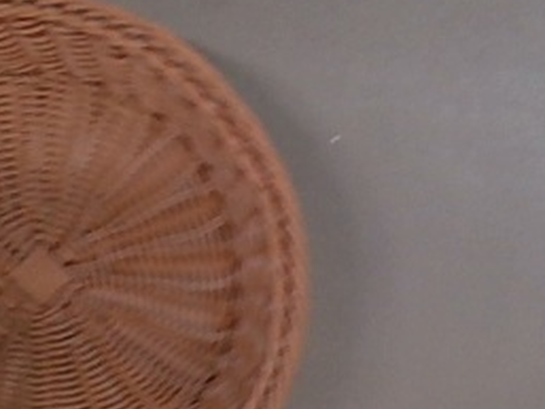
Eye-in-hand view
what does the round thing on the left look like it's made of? woven wicker or something similar
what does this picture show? a round, brown woven basket with nothing in it, partly out of frame on the left, sitting on a plain grey surface.
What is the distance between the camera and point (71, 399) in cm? 46.2 centimetres from the camera.
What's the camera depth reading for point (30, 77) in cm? Approximately 44.7 centimetres.
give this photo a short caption empty woven basket on grey
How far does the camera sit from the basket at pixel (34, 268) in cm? It's 45.4 centimetres away.
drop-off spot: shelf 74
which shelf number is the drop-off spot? it's shelf 74.
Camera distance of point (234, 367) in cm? 44.1 centimetres from the camera.
